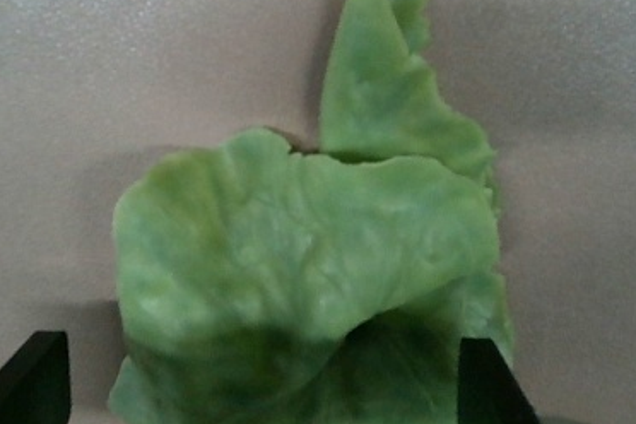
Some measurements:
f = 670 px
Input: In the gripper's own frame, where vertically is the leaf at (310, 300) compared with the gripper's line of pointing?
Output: Looks like 2.6cm up.
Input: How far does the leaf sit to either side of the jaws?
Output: 1.1cm to the right to line up with the leaf.
